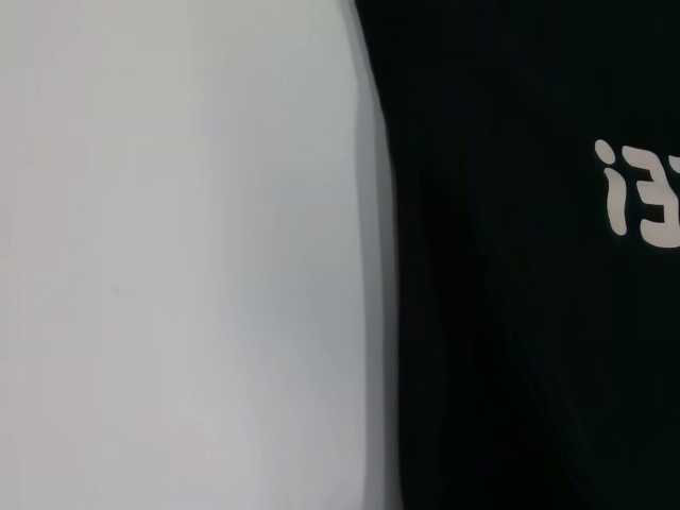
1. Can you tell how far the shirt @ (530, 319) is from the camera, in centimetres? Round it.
22 centimetres
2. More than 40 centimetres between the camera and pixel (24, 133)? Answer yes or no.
No
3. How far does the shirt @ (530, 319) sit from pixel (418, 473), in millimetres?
64 millimetres
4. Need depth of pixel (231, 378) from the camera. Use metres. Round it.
0.18 metres
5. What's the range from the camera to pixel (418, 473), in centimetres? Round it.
20 centimetres
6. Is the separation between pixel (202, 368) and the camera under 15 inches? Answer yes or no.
Yes
